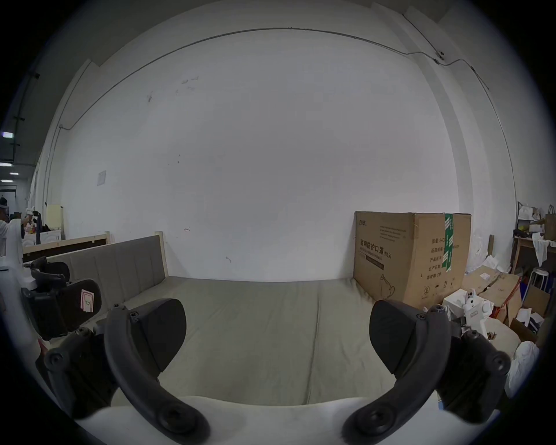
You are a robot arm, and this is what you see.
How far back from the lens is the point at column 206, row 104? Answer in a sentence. From the lens, the point at column 206, row 104 is about 42.3 inches away.
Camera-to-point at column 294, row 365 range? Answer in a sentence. The point at column 294, row 365 is at a depth of 15.8 inches.
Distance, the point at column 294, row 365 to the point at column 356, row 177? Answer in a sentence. A straight line from the point at column 294, row 365 to the point at column 356, row 177 would be 45.5 inches long.
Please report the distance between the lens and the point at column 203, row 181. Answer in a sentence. The point at column 203, row 181 sits 43.9 inches from the camera.
